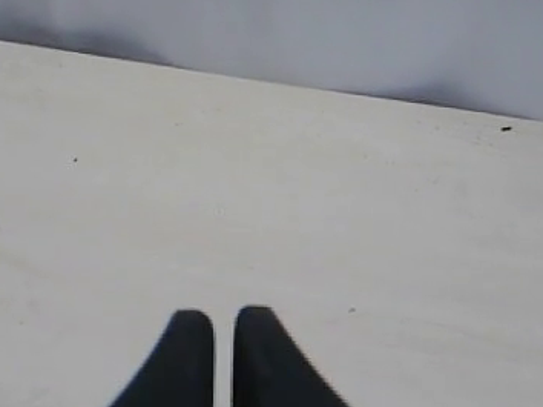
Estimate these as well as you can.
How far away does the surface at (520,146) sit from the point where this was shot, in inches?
~20.1 inches
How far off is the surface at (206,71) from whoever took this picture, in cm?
~51.9 centimetres
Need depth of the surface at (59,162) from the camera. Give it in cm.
~44.5 centimetres
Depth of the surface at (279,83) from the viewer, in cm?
~51.5 centimetres
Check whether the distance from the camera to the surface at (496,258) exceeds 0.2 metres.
yes
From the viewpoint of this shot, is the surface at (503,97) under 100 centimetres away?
yes
